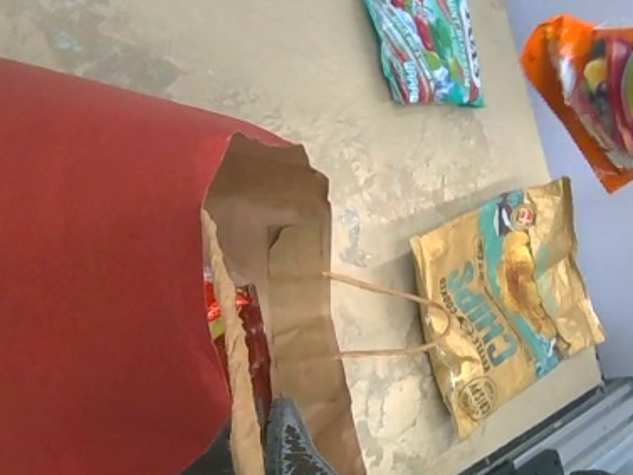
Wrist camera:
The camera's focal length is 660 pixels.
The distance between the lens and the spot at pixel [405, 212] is 68.2 centimeters.
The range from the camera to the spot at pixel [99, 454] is 19.0 centimeters.
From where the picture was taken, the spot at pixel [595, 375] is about 83.4 centimeters away.
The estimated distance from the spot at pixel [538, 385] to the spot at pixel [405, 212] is 27.4 centimeters.
